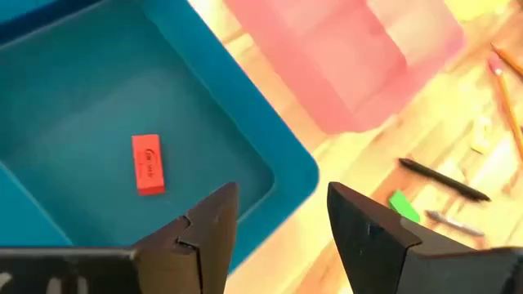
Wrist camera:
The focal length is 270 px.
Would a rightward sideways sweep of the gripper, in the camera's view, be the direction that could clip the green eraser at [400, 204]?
yes
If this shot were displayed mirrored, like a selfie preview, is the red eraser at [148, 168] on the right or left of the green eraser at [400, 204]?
right
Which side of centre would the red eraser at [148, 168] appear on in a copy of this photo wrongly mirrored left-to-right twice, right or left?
left
